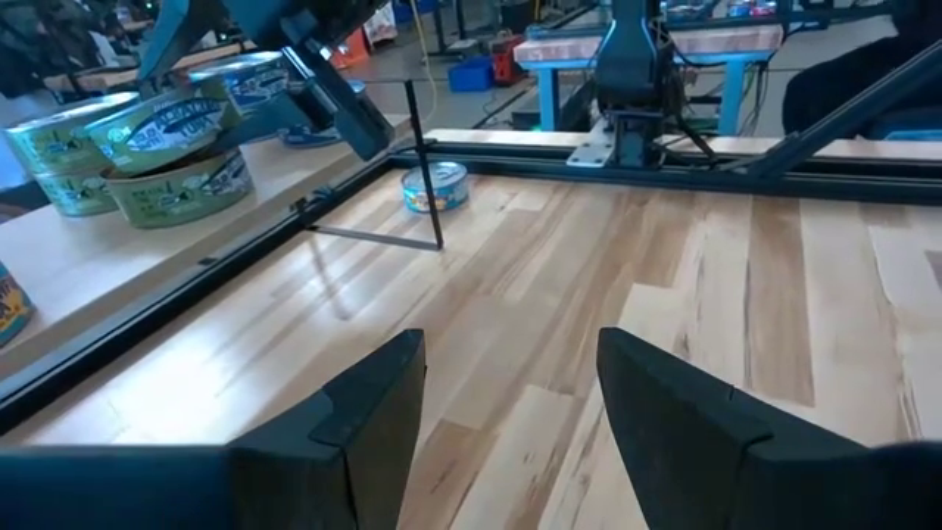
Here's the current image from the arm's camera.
finger-to-green-labelled tuna tin at 171,198 gap - 26.6 centimetres
